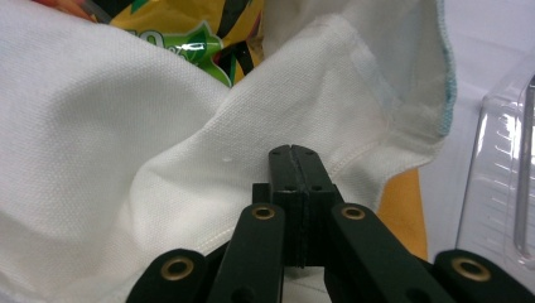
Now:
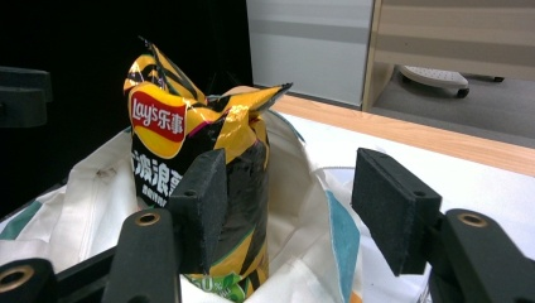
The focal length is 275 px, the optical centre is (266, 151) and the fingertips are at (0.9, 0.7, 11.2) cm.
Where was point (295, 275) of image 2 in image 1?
[332, 41]
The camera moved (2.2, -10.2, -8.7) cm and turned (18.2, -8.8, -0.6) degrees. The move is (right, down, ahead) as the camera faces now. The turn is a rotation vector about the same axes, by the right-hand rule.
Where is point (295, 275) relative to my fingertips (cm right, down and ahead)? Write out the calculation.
Same point in image 1: (332, 41)
Lens distortion: small
Without the rotation = (332, 41) rotated by (-18.2, 8.8, 0.6) degrees = (373, 132)
Disparity in y = 132 - 275 = -143 px
Pixels from centre = 132 - 151 = -19 px
Depth = (focal length * move down - pixels from centre * move ahead) / disparity = (275 * (-10.2) - (-19) * (-8.7)) / (-143) = (-2805 - 165.3) / (-143) = -2970.3 / (-143) = 20.8 cm
Right of the camera = (x - centre x) * depth / focal length = (295 - 266) * 20.8 / 275 = 2.2 cm
Down from the camera = (y - centre y) * depth / focal length = (275 - 151) * 20.8 / 275 = 9.4 cm
Offset = (right, down, depth) - fingertips = (2.2, 9.4, 20.8) - (0.9, 0.7, 11.2) = (1.3, 8.7, 9.6) cm
Between the fingers? no
